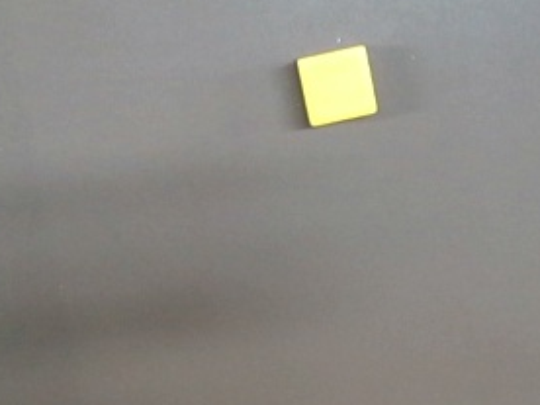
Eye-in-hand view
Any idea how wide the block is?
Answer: 53 mm.
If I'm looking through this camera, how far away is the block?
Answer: 554 mm.
